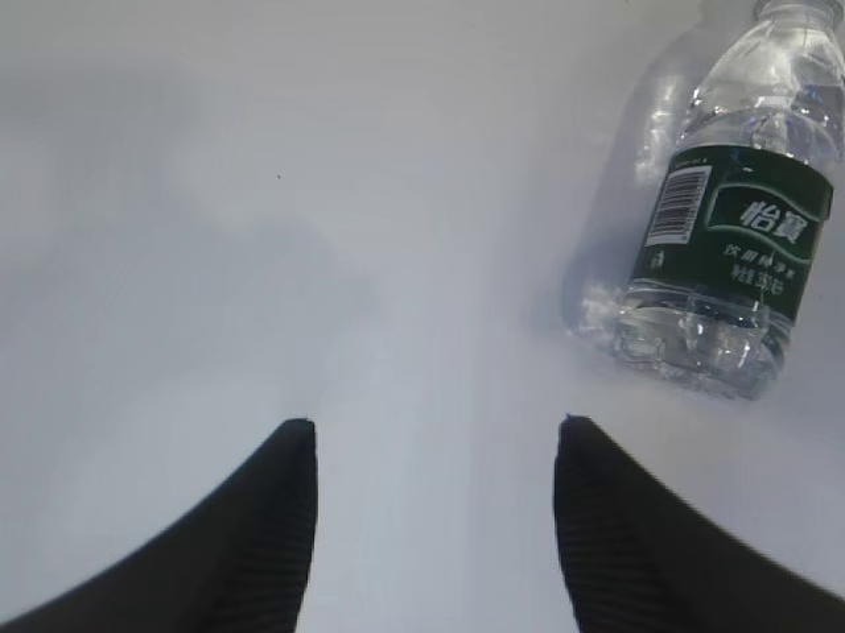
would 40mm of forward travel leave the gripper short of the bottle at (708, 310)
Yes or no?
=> Yes.
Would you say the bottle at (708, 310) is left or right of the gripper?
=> Aligning the TCP with the bottle at (708, 310) requires a shift to the right.
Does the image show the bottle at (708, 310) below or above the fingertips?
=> In the image, the bottle at (708, 310) is above the fingertips.
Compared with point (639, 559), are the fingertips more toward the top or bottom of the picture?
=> The fingertips are nearer the top of the picture than point (639, 559).
